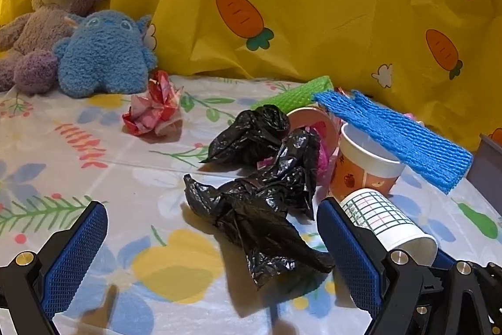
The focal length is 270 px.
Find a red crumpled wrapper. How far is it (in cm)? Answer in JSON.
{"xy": [154, 110], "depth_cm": 31.2}
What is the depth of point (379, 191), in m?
0.189
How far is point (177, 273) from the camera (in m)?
0.161
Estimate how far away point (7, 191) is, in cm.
19.4
